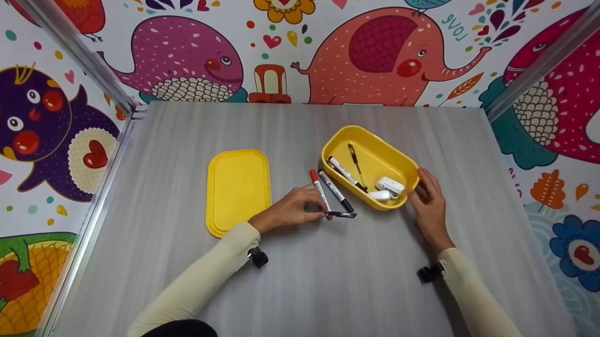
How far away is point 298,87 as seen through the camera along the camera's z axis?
0.75 m

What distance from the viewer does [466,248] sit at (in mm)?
617

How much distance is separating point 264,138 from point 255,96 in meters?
0.15

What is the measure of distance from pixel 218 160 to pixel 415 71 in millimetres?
614

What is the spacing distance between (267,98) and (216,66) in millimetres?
179

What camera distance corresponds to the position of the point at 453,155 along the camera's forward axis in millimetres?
728

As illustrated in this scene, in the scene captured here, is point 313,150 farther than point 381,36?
Yes

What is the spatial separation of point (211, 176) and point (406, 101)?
0.65m

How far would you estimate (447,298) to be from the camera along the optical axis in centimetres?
55.9

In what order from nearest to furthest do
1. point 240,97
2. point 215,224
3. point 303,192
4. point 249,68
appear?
point 303,192
point 215,224
point 249,68
point 240,97

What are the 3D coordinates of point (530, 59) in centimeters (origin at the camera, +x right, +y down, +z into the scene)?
(61.1, -28.9, 64.6)

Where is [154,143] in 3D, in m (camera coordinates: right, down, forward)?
(-0.436, -0.076, 0.736)

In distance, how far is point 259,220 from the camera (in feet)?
1.76

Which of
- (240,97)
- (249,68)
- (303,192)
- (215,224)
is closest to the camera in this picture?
(303,192)

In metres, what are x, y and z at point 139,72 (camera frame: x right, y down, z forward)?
(-0.464, -0.278, 0.708)

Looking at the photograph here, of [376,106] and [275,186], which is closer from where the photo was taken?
[275,186]

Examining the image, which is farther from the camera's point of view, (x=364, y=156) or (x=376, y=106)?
(x=376, y=106)

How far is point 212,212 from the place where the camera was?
2.094 feet

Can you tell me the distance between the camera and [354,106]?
0.81 metres

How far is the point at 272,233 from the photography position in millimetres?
626

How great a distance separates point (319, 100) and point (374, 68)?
0.629 feet

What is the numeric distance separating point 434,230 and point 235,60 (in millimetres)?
658

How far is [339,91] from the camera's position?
765 millimetres
